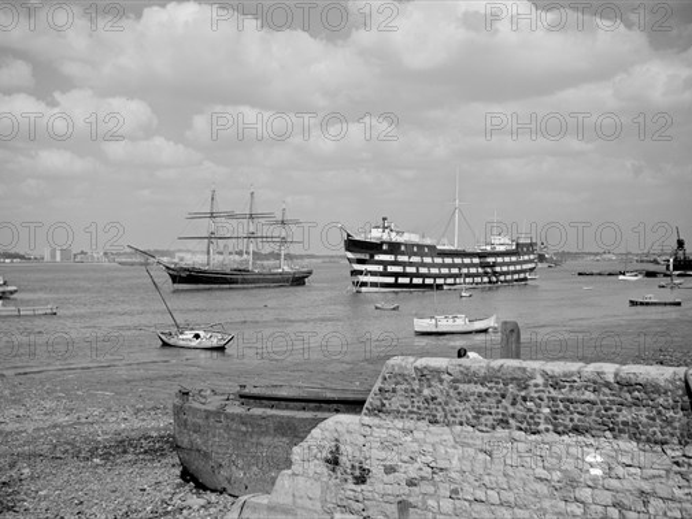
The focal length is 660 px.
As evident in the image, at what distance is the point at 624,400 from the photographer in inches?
311

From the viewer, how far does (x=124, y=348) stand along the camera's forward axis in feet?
133

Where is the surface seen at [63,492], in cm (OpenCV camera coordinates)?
(-598, 494, 1405)

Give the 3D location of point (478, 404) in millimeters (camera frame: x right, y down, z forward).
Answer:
(1773, 1939, 8853)

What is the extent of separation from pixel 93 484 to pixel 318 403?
5.44 m

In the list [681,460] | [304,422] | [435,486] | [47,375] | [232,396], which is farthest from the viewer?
[47,375]

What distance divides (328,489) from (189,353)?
28.5 m

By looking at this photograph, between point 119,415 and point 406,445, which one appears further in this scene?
point 119,415

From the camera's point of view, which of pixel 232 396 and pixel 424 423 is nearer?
pixel 424 423

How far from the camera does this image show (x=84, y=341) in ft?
146

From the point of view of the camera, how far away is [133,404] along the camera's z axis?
23.5 meters

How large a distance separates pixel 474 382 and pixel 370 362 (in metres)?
24.7

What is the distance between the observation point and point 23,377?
30.8m

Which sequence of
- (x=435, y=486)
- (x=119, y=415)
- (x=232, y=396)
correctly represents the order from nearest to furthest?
1. (x=435, y=486)
2. (x=232, y=396)
3. (x=119, y=415)

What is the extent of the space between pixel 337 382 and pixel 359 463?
58.7 ft

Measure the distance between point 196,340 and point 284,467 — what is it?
2674cm

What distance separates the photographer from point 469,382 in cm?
895

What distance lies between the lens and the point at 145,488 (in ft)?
45.9

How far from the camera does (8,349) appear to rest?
4063 cm

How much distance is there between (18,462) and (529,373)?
13.5 m

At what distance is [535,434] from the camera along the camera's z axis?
8.46 m

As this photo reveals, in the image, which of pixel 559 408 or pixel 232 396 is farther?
pixel 232 396

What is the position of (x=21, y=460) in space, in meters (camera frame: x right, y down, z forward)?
(-8.07, 5.01, 16.49)
